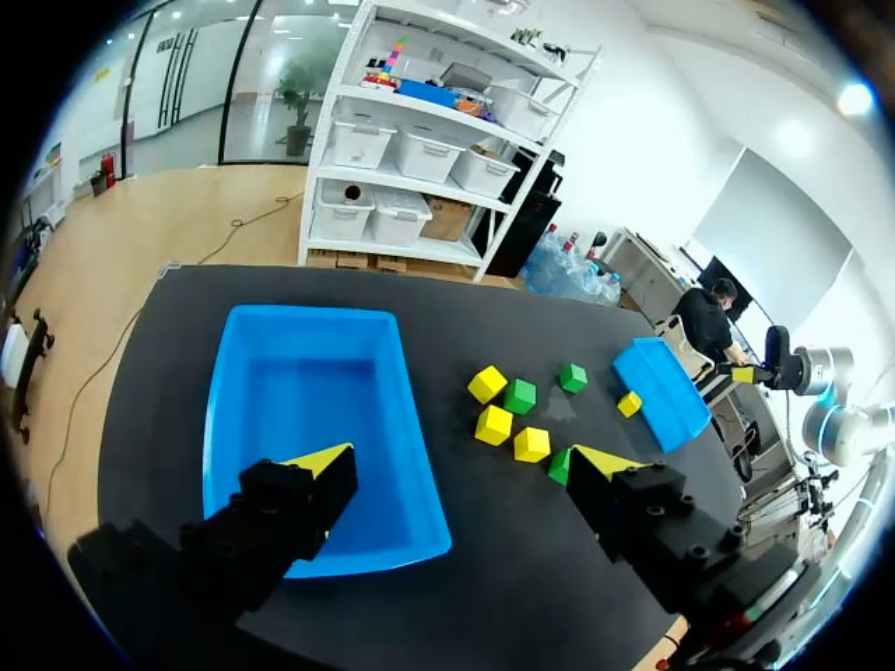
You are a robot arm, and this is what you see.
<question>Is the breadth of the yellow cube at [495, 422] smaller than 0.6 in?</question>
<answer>No.</answer>
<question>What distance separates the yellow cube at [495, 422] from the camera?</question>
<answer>I'd estimate 12.1 in.</answer>
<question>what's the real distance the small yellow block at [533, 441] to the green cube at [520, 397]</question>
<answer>Estimated: 2.3 in.</answer>
